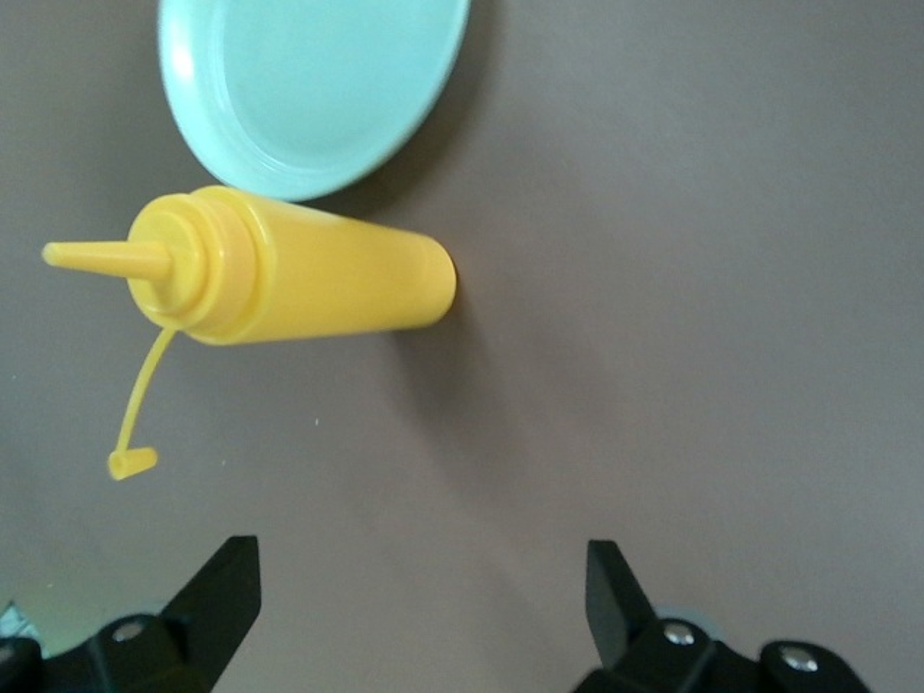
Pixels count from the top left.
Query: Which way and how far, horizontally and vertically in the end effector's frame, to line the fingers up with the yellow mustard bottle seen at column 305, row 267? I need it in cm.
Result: left by 3.9, up by 8.3
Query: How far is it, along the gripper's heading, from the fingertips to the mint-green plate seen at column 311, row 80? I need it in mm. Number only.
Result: 167
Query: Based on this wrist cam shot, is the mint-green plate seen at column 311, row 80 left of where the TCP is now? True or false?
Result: True.
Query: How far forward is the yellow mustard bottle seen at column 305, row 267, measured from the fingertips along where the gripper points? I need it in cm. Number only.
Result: 2.0
